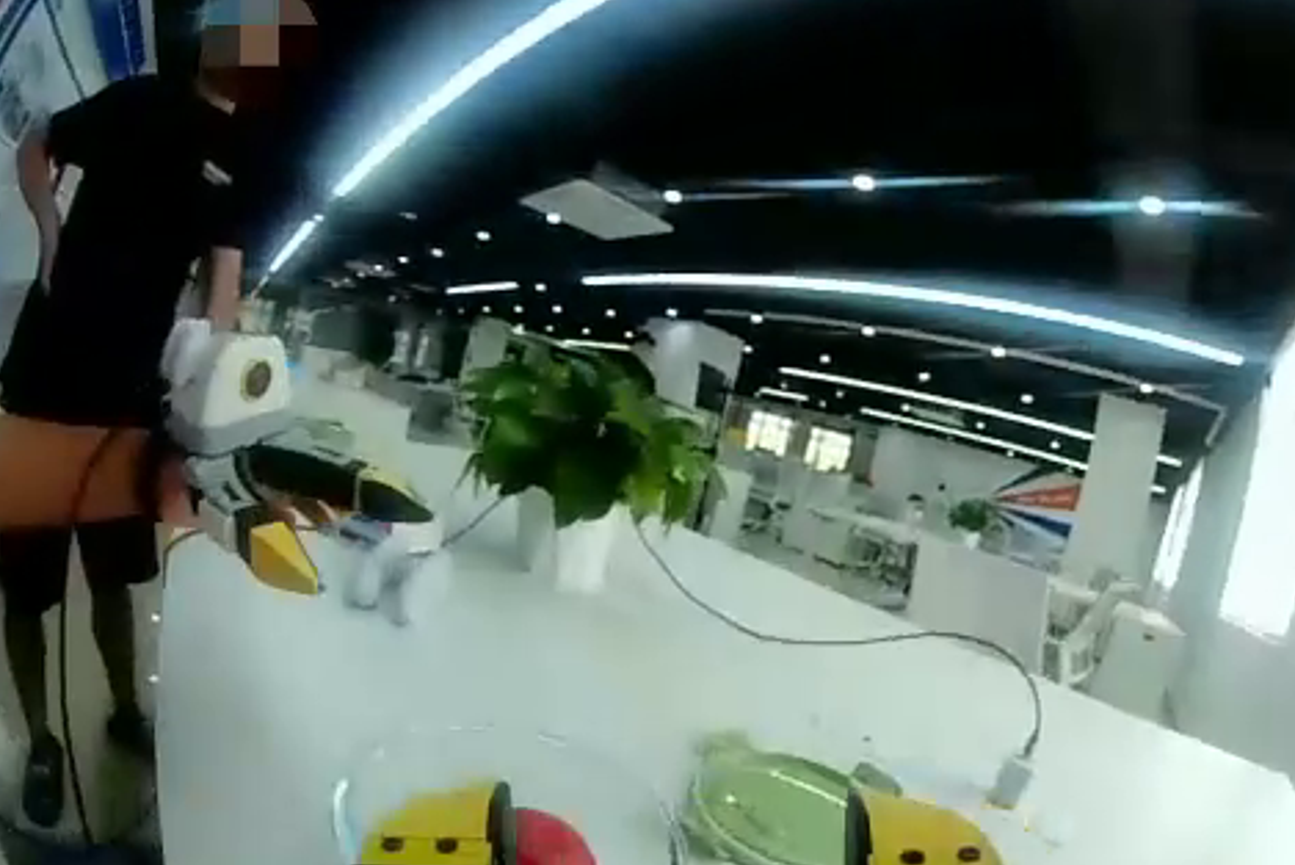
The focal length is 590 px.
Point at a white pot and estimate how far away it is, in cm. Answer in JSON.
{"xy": [570, 556], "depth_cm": 79.0}
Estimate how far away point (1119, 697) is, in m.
2.315
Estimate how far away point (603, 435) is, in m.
0.701
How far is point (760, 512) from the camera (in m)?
5.287
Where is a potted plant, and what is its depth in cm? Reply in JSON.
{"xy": [575, 443], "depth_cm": 69.7}
